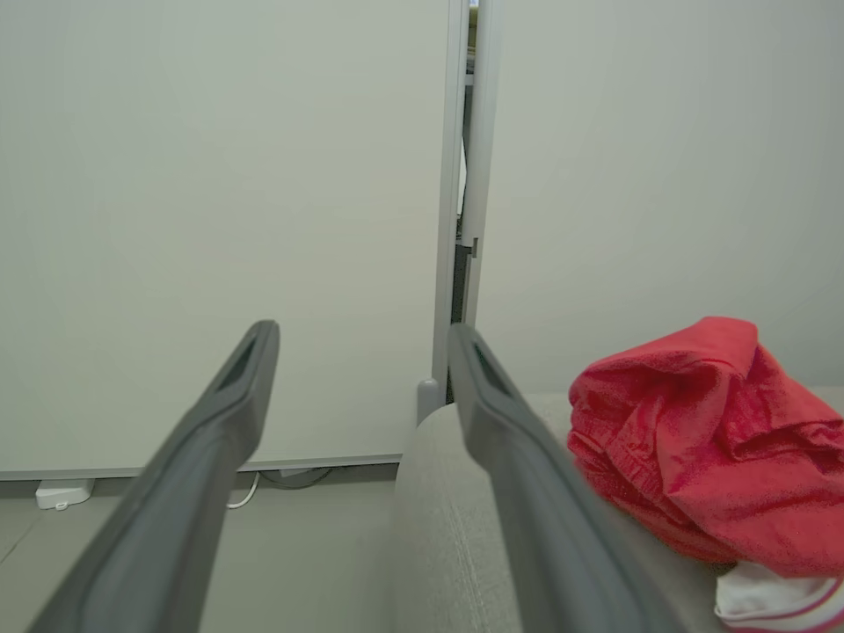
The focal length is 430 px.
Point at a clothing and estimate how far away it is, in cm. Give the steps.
Position in the image: (722, 448)
Opposite edges: (666, 543), (817, 397)
Size in pixels = √((817 - 666)² + (543 - 397)²) = 210 px
True size ≈ 12.5 cm
Distance = focal length × true size / size in pixels = 430 × 12.5 / 210 = 25.6 cm
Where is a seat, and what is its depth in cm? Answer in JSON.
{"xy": [440, 527], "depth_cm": 36.3}
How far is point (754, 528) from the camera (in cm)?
21.6
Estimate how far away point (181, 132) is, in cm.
63.2
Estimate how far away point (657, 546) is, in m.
0.283
